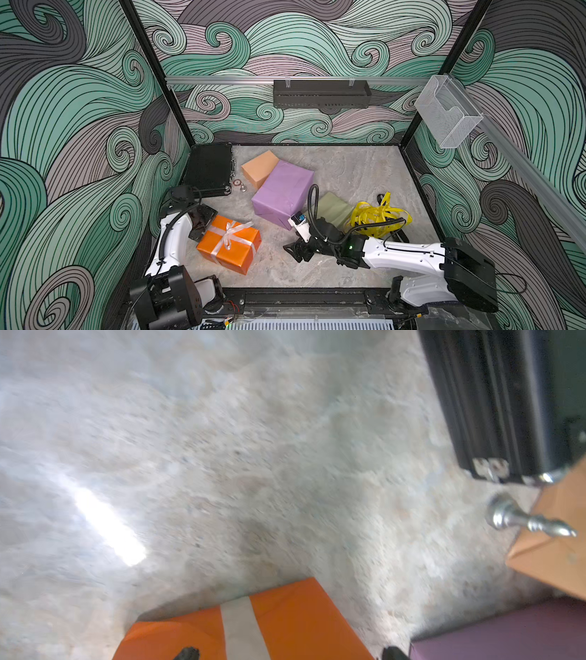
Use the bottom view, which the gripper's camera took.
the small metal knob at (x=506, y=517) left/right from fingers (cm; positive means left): -19.5
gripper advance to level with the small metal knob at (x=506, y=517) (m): 0.130
